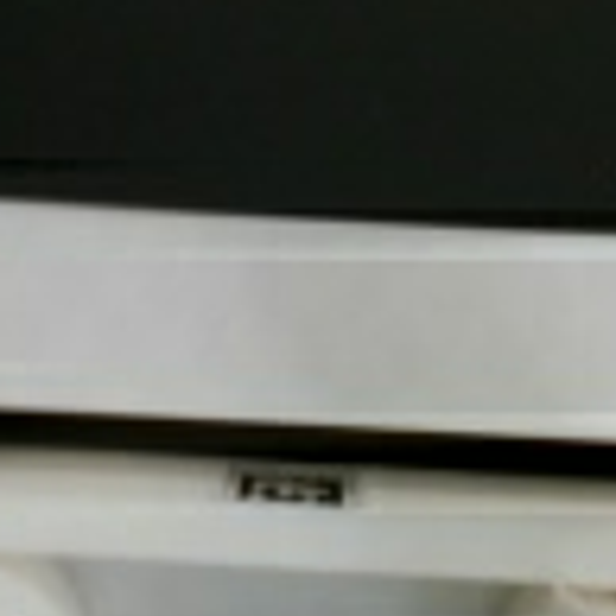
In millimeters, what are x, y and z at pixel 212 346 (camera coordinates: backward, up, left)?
(-176, -4, 17)

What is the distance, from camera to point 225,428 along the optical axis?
194mm

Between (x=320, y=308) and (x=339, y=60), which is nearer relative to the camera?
(x=320, y=308)

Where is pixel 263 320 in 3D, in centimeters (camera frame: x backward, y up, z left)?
(-17.6, -0.1, 0.8)

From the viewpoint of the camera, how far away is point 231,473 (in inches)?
7.52

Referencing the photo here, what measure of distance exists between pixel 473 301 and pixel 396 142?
35mm

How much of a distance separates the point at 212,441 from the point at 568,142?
0.08m

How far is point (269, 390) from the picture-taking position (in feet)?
0.58

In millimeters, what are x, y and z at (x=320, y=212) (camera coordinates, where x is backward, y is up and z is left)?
(-203, 11, -3)

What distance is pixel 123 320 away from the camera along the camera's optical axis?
176 millimetres

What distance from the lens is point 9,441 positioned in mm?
194

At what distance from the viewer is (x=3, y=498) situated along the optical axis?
0.580 feet

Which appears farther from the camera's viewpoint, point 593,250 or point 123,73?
point 123,73

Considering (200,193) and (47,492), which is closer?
(47,492)

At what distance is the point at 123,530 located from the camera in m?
0.18

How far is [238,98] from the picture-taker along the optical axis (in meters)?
0.20

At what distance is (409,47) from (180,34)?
0.04 meters

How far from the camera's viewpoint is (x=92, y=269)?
0.17 metres

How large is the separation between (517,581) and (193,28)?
8.8cm

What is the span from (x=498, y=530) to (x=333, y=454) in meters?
0.04
